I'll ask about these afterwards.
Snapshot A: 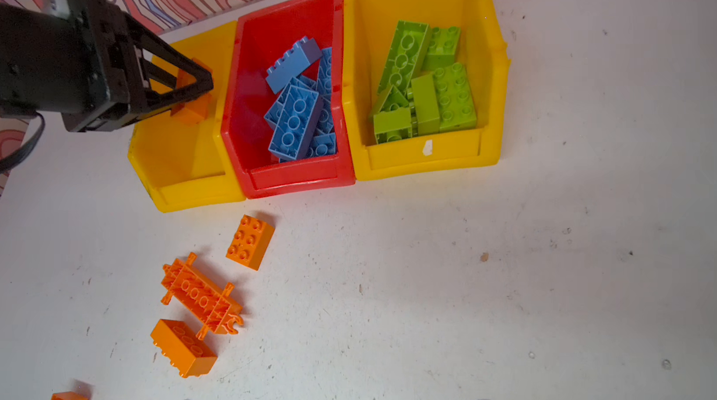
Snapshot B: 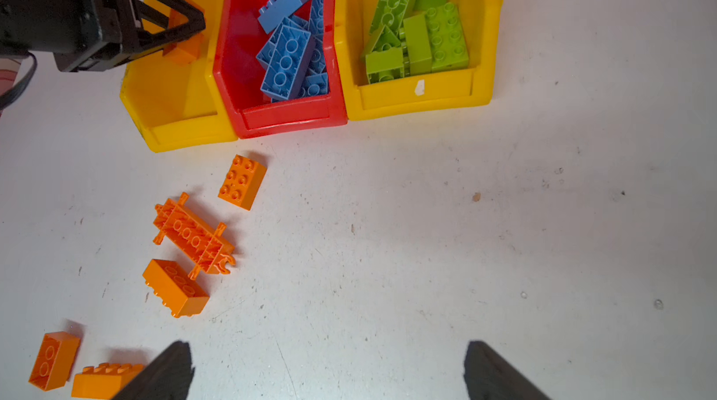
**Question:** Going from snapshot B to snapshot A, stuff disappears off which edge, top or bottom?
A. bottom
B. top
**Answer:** A.

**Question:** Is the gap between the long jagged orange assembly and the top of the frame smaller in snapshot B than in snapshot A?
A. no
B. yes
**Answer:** B.

